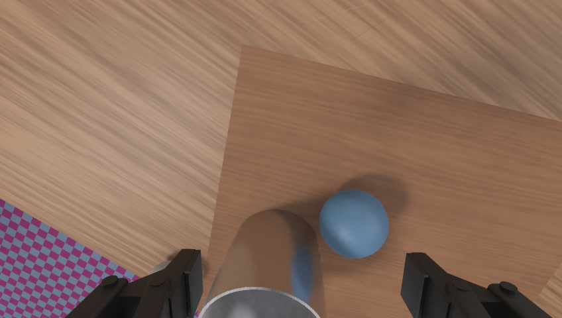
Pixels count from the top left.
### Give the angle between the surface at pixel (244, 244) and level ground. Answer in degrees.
88

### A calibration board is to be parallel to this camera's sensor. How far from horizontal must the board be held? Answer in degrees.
20

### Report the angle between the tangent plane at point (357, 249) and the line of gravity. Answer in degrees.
77

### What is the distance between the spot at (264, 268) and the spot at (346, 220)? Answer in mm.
70

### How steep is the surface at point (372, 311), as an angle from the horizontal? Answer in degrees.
0

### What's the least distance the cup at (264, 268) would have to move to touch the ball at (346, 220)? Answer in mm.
12

